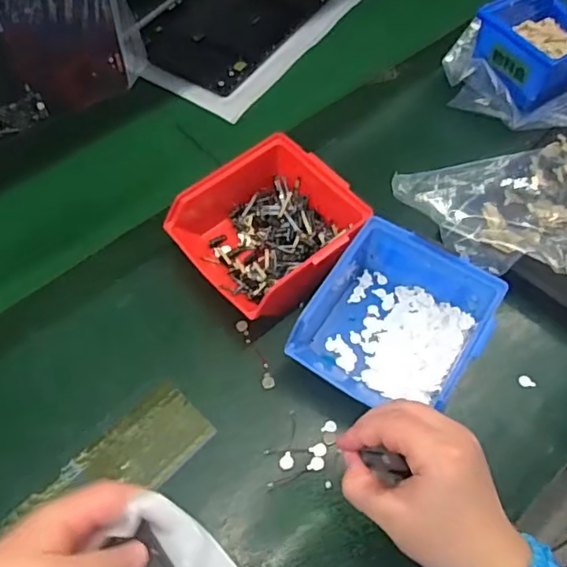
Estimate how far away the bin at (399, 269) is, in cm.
46.2
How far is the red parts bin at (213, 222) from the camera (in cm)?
50.1
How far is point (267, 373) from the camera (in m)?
0.471
